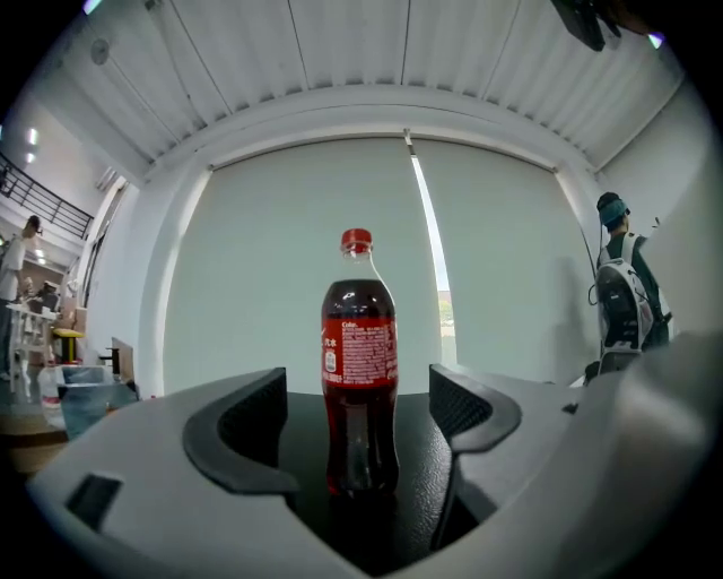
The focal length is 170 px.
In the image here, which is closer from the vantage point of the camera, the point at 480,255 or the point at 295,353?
the point at 295,353

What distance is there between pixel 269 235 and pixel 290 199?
0.28 meters

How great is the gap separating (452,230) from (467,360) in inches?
27.69

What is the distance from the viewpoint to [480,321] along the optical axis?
0.76 metres

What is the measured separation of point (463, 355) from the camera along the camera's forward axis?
2.367ft

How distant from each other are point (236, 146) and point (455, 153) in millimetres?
1853

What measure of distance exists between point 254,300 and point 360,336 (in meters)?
0.91

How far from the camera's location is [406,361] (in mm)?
732

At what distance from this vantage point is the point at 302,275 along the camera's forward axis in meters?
0.84

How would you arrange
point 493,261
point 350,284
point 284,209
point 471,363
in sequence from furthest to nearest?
point 284,209 → point 493,261 → point 471,363 → point 350,284

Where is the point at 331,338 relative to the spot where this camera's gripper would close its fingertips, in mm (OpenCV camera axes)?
(-28, -19, 1)

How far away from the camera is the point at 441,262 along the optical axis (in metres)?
0.84

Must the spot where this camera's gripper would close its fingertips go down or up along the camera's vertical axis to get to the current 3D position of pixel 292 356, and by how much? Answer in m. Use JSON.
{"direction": "down", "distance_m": 0.279}

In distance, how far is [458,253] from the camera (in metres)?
0.85

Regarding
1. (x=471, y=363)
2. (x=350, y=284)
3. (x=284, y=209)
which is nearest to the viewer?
(x=350, y=284)

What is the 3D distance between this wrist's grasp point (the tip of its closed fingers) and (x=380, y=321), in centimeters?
3.1

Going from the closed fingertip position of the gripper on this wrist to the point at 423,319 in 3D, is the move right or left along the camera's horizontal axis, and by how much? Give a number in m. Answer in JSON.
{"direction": "right", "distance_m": 0.285}

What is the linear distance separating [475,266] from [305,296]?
91.0cm

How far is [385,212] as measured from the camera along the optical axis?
3.031ft

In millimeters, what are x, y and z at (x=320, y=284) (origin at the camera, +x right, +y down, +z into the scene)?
(-202, -13, 830)

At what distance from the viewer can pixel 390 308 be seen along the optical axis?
4.78 inches

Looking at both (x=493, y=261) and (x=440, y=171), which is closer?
(x=493, y=261)

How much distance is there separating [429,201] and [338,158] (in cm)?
72.0

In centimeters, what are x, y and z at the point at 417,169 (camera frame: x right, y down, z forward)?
(38.9, -81.6, 101.1)

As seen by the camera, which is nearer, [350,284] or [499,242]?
[350,284]

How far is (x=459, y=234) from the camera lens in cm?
87.7

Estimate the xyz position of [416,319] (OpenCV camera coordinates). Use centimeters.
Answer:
(26.0, 15.3, 77.5)
